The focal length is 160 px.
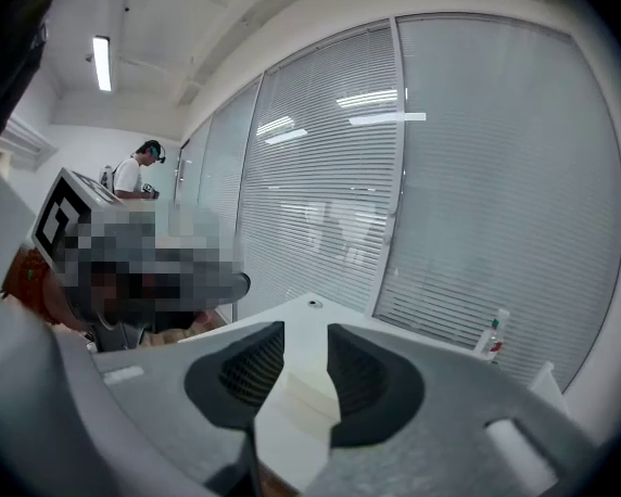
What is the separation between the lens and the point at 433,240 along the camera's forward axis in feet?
1.75

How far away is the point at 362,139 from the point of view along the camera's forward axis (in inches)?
25.53

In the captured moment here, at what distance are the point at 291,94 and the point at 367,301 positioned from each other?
4.406 feet

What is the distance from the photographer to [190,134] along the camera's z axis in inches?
86.50

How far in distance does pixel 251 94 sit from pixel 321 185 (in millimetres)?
1301

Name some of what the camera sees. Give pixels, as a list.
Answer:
- person [135, 169]

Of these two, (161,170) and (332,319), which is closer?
(332,319)

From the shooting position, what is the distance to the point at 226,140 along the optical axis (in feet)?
4.41

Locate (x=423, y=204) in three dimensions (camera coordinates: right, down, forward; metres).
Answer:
(0.428, -0.161, 0.542)

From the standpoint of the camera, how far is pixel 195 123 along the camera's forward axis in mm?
2040

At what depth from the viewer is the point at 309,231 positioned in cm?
84.6

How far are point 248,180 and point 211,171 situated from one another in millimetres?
834

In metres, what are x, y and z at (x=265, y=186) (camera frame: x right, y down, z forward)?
(-0.298, -0.417, 1.023)

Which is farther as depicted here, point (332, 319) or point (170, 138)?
point (170, 138)

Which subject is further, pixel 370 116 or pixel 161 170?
pixel 161 170

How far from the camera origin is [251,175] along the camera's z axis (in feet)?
3.62

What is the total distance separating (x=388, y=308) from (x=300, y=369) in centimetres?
45.1

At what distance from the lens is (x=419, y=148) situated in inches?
20.47
